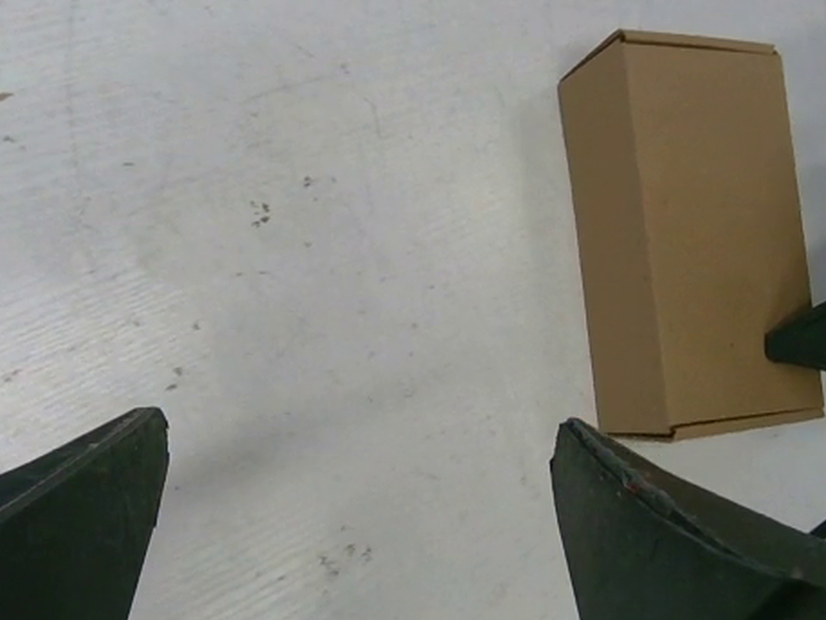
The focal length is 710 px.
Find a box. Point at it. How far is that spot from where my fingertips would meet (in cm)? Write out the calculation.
Where the fingertips would meet: pixel (356, 430), depth ≈ 14.9 cm
Box: pixel (679, 143), depth ≈ 31.7 cm
Forward = object depth - fingertip depth = 31.7 - 14.9 = 16.8 cm
Right of the fingertips ≈ 13.9 cm
Down from the fingertips ≈ -10.9 cm
Straight-line distance = √(forward² + right² + down²) = √(16.8² + 13.9² + (-10.9)²) = 24.4 cm
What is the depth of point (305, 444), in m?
0.301
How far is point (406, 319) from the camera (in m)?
0.321
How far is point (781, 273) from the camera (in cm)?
32.8
